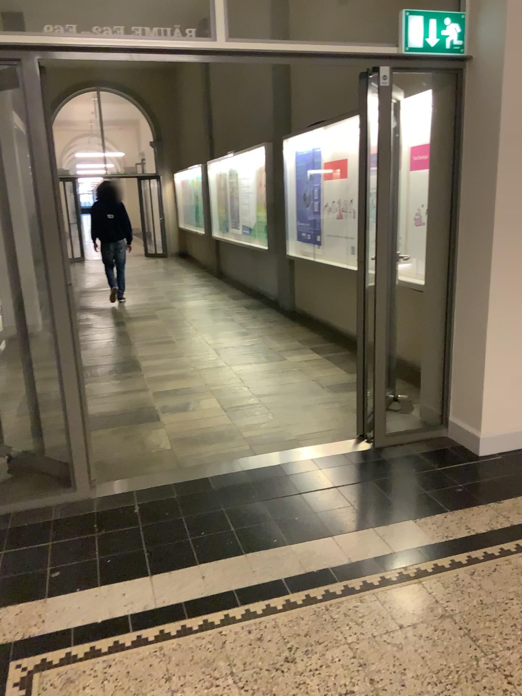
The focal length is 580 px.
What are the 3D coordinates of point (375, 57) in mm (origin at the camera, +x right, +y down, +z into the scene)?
(590, -1450, 2955)

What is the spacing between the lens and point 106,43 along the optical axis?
2.57 m

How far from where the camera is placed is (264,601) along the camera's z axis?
2178 mm

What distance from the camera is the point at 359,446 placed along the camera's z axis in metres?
3.48

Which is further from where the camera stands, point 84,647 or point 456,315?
point 456,315

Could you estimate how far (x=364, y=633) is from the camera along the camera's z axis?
6.56ft

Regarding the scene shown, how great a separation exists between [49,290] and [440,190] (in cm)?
226

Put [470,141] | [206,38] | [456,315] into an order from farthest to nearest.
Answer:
1. [456,315]
2. [470,141]
3. [206,38]

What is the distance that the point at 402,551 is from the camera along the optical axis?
2.44m

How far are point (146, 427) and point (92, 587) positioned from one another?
166 centimetres

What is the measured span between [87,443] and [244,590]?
1.78 metres

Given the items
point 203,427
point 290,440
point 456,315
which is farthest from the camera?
point 203,427

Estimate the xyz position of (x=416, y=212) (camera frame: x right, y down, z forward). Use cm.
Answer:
(98, -80, 362)

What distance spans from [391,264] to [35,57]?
202cm

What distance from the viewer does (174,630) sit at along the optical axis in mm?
2049

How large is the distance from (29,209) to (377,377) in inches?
81.5

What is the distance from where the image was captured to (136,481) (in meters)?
3.14

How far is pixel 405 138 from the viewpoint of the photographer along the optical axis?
3553 mm

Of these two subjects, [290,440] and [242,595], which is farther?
[290,440]

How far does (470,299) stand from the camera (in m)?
3.20

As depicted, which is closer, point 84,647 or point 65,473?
point 84,647

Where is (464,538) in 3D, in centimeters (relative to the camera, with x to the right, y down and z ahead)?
(89, 86, 251)

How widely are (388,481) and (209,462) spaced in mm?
1022
